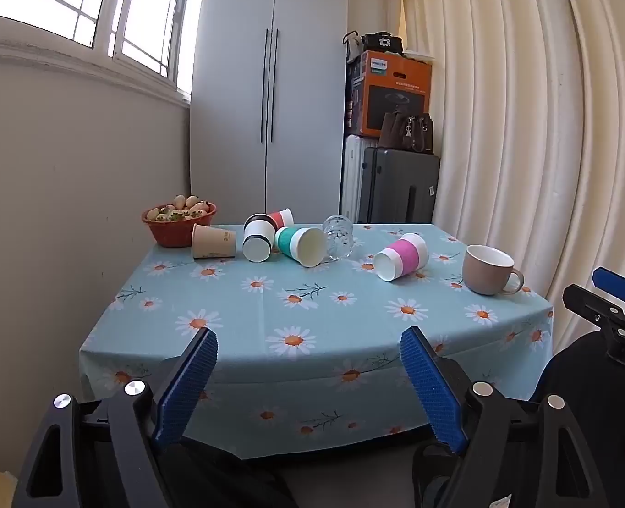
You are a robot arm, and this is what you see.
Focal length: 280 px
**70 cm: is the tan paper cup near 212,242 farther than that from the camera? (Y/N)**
N

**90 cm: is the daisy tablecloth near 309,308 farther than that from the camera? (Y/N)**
N

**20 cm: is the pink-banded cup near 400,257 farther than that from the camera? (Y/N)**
Y

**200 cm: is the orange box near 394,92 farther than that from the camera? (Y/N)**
N

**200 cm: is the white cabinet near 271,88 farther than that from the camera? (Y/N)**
N

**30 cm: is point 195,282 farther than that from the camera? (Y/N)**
Y

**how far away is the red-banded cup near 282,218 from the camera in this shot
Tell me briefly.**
I'd estimate 61.6 cm.

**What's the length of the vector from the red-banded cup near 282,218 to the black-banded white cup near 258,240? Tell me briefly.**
Roughly 11.8 cm in a straight line.

